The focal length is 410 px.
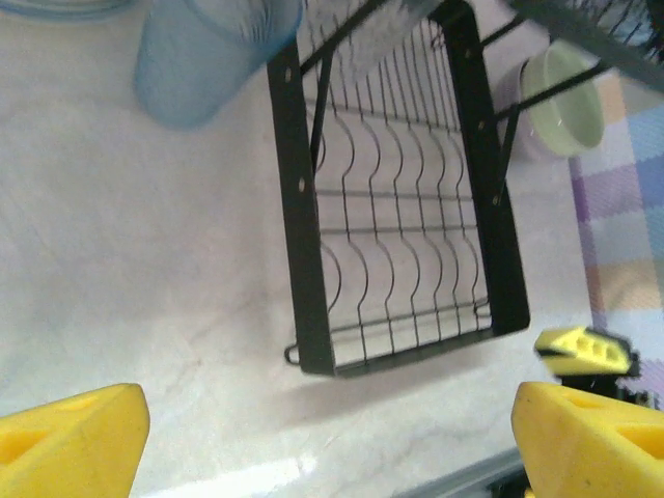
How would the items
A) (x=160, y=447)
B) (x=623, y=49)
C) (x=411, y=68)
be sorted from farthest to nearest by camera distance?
(x=411, y=68) > (x=160, y=447) > (x=623, y=49)

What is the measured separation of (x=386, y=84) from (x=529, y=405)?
45.9 centimetres

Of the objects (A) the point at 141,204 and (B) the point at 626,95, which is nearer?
(A) the point at 141,204

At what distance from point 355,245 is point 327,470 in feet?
0.70

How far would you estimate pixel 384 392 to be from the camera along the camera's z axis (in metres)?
0.41

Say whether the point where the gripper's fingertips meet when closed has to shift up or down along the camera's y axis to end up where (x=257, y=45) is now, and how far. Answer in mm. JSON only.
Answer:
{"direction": "up", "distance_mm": 151}

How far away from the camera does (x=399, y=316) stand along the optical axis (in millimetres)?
443

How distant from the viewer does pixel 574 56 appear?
0.58m

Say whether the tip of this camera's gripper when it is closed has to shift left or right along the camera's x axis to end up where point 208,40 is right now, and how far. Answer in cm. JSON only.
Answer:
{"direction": "left", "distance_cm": 6.6}

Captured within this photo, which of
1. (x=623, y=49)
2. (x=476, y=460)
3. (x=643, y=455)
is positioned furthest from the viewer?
(x=476, y=460)

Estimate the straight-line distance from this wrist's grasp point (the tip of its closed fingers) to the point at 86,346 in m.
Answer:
0.25

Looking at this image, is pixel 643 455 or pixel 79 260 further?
pixel 79 260

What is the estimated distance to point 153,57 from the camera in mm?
263

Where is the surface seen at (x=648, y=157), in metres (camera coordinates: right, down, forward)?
(0.574, -0.166, 0.716)

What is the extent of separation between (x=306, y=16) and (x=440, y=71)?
0.722ft

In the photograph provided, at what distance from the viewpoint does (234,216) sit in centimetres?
35.4

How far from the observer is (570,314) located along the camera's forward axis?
2.157ft

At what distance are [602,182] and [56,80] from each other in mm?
872

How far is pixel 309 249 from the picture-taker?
318mm

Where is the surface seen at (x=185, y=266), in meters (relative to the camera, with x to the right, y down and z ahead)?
(-0.112, 0.013, 0.323)

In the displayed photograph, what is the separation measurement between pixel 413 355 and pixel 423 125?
289 mm

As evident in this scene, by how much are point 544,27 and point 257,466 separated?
363mm

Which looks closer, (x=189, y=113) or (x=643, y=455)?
(x=643, y=455)

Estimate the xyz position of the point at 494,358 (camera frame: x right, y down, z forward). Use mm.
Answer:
(218, 140, 526)

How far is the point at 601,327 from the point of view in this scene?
763mm

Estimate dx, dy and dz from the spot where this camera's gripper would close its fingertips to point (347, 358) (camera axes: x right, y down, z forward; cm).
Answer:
(2.0, 7.0, 30.4)

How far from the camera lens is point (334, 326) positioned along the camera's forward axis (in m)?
0.39
